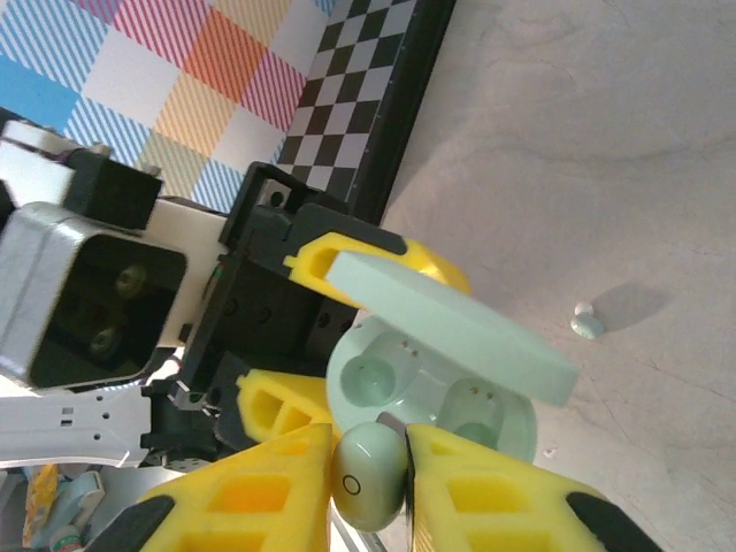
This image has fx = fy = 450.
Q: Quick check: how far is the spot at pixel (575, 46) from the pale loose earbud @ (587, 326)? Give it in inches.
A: 9.8
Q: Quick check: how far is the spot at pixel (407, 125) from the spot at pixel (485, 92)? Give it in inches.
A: 3.5
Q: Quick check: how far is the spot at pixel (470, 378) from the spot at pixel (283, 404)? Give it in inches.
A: 2.3
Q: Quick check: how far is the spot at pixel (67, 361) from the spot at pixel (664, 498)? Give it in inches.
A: 12.7
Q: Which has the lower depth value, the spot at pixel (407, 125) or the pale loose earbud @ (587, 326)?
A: pale loose earbud @ (587, 326)
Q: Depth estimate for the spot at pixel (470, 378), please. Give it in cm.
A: 11.1
